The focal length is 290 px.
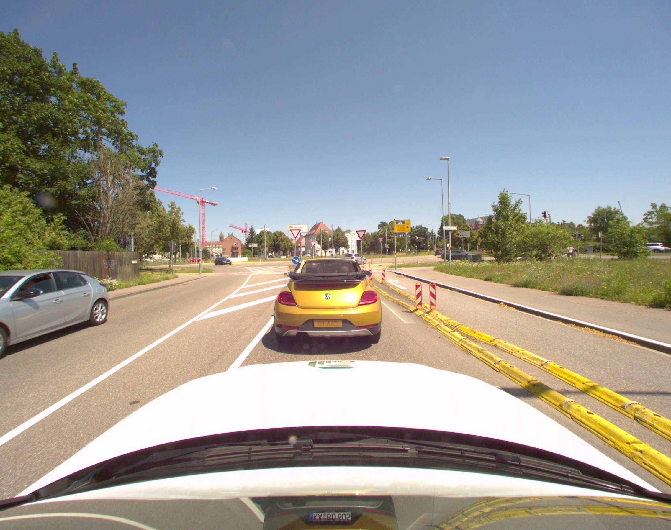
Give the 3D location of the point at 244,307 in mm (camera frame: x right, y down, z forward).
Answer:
(-2718, 1228, 8524)

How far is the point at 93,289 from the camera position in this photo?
6769 millimetres

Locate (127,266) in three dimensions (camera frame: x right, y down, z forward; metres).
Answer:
(-12.58, 0.10, 16.93)

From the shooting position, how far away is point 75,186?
15264mm

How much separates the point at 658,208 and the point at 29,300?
73.5 metres

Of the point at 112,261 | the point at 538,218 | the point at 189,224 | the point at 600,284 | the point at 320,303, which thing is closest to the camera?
the point at 320,303

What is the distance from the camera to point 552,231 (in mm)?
22902

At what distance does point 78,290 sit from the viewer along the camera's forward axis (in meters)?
6.37

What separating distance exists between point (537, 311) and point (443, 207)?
27687mm

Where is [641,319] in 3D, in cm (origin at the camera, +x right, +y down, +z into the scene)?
(588, 103, 574)

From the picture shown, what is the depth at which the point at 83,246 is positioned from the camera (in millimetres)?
15128

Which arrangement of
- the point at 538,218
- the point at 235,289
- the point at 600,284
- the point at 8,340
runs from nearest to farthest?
the point at 8,340, the point at 600,284, the point at 235,289, the point at 538,218

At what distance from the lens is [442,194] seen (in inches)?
1277

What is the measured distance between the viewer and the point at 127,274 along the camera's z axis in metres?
16.9

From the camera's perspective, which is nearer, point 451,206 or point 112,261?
point 112,261

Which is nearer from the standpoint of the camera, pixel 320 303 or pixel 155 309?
pixel 320 303

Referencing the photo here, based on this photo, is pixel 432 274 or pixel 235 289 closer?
pixel 235 289

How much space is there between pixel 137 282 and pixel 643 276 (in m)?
23.7

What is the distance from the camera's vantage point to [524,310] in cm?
751

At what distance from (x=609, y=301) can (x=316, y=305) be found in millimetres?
7790

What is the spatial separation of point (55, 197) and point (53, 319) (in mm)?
17276

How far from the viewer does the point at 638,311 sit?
639 centimetres

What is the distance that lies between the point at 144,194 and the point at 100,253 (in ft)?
32.5
